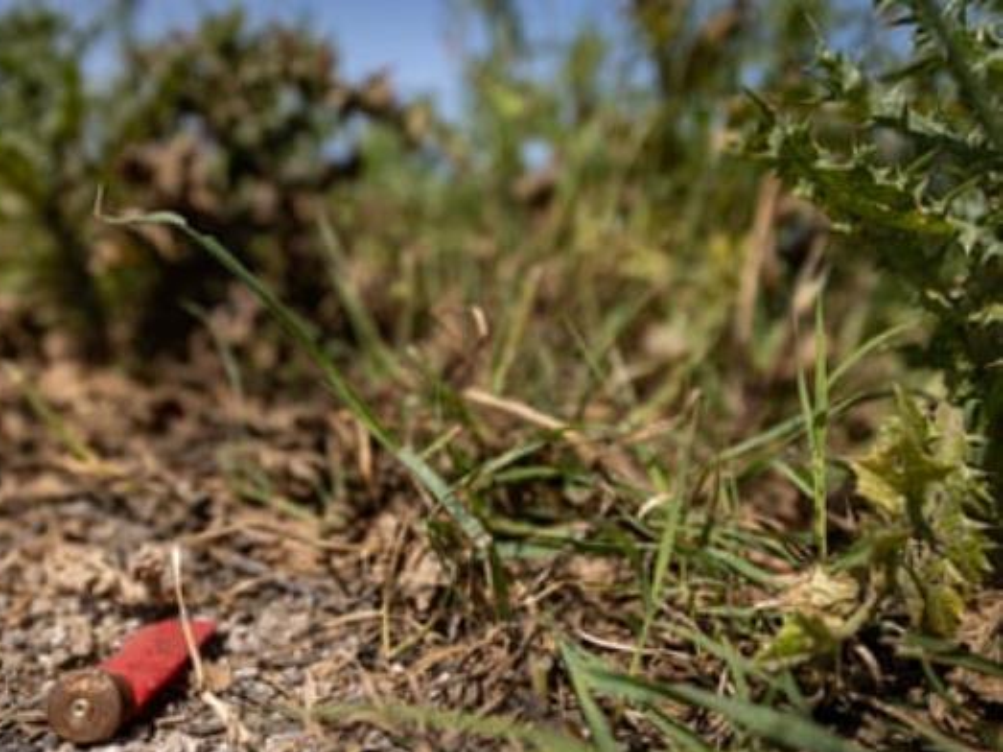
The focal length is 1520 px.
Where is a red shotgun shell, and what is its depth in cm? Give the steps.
Pixel: (121, 681)
Edge pixels: (54, 729), (208, 620)
Apparent size = sqrt((208 - 54)**2 + (729 - 620)**2) = 189 px
True size ~ 5.6 cm
Distance = focal length * true size / apparent size = 1520 * 5.6 / 189 = 45.0 cm
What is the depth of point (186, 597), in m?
0.532
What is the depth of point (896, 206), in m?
0.460
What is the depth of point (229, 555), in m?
0.565
